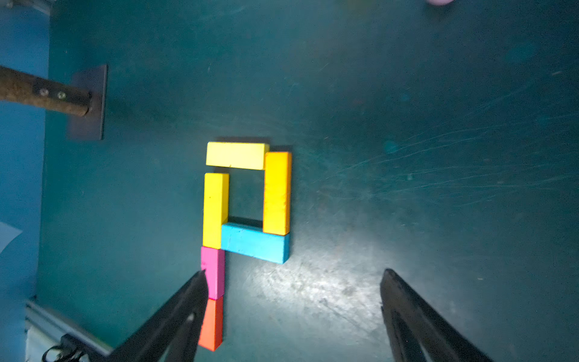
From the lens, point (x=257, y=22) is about 270 millimetres away.
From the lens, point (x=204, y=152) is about 299 millimetres away.
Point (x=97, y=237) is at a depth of 400 millimetres.
